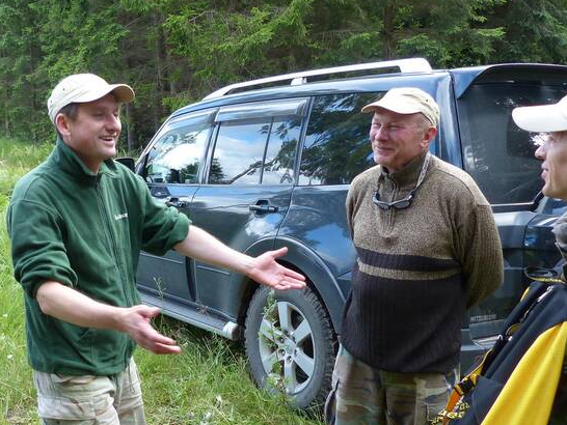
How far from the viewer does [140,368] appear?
4790 millimetres

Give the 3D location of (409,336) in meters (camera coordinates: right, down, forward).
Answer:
(0.53, 0.53, 2.84)

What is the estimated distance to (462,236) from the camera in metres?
2.84

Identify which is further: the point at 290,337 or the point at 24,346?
the point at 24,346

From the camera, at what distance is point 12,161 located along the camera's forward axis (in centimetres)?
1736

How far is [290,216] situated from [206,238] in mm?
1398

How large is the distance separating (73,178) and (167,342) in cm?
96

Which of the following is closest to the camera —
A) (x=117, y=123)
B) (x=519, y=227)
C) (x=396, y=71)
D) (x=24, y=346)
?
(x=117, y=123)

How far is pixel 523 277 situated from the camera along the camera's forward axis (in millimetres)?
3329

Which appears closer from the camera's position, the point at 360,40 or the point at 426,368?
the point at 426,368

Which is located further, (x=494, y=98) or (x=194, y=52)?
(x=194, y=52)

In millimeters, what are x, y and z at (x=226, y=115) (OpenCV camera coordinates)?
(-445, -747, 5182)

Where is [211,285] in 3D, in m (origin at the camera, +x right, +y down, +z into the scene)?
(-0.54, 0.55, 4.88)

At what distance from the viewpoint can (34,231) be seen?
2304 millimetres

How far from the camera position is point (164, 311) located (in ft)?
17.6

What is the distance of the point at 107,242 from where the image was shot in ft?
8.60

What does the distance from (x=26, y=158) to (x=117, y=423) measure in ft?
54.5

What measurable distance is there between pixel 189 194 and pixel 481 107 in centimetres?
241

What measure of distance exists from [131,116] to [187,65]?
2335 millimetres

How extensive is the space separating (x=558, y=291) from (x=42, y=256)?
1.61 meters

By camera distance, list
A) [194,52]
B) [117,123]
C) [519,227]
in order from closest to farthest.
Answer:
[117,123] → [519,227] → [194,52]

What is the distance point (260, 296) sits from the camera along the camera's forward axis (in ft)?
14.5

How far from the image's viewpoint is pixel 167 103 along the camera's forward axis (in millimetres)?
13996
